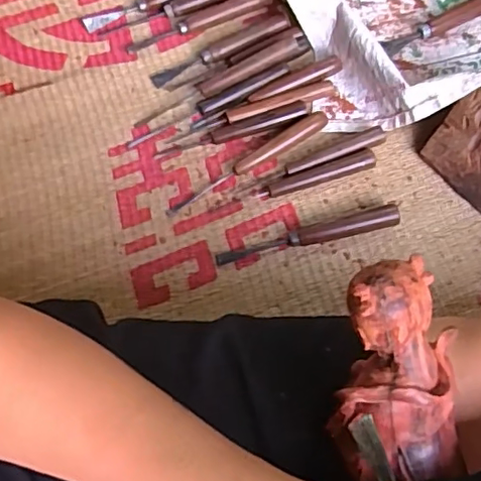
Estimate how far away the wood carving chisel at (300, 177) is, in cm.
55.7
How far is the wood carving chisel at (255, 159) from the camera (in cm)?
56.7
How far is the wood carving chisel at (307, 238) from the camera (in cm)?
52.9
